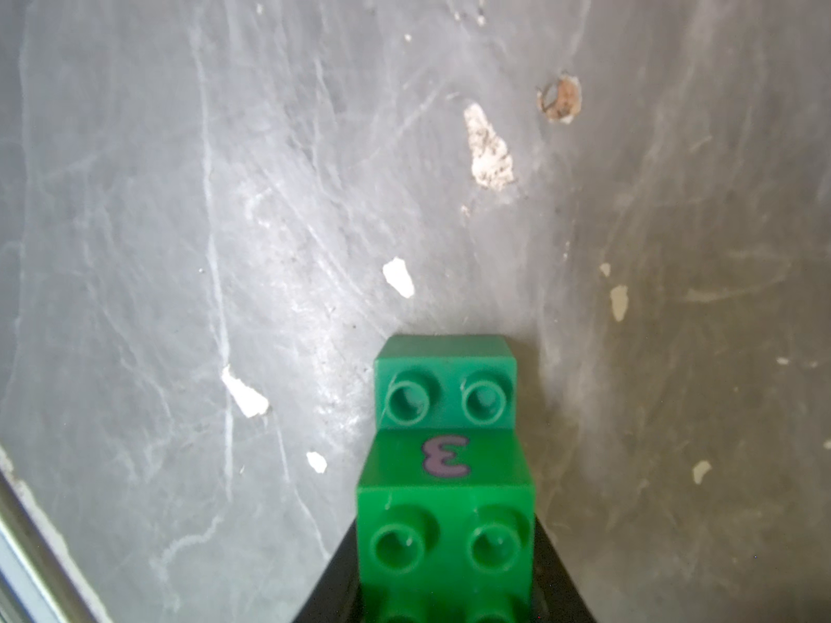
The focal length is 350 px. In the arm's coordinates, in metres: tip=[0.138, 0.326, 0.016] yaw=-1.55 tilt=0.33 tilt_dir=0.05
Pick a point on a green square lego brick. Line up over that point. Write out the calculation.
Green square lego brick: pixel (444, 381)
Spot straight below the gripper: (442, 490)
Error right in the picture ≈ 0.001 m
Error up in the picture ≈ 0.038 m
Picture right, in the arm's axes = (cos(yaw), sin(yaw)) = (cos(-1.55), sin(-1.55)) = (0.021, -1.000)
Picture up, in the arm's axes = (-sin(yaw), cos(yaw)) = (1.000, 0.021)
Move = error right × picture right + error up × picture up = 0.001 × (0.021, -1.000) + 0.038 × (1.000, 0.021) = (0.038, 0.000) m
New position = tip + move = (0.138, 0.326) + (0.038, 0.000) = (0.176, 0.326) m
Distance to move = √(0.038² + 0.000²) = 0.038 m
Lined up to begin with (within 0.02 m)? 0.038 ≥ 0.02, so no
